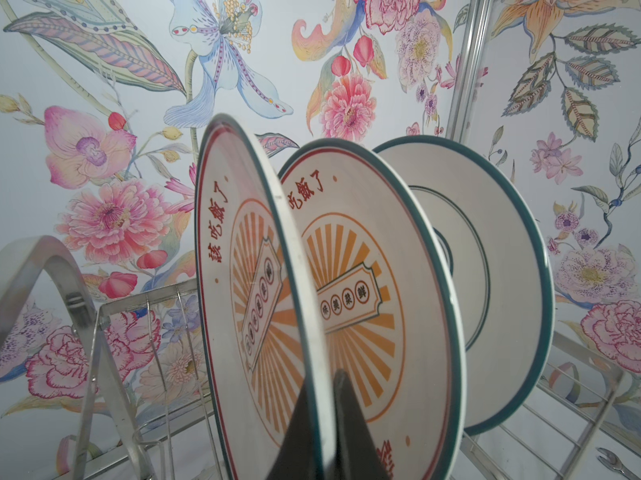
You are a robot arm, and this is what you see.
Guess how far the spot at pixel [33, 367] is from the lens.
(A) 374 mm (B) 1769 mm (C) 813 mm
A
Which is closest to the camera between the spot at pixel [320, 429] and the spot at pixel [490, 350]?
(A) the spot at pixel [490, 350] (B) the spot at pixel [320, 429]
B
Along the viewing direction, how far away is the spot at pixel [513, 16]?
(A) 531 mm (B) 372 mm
A
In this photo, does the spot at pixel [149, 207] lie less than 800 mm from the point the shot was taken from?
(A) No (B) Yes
B
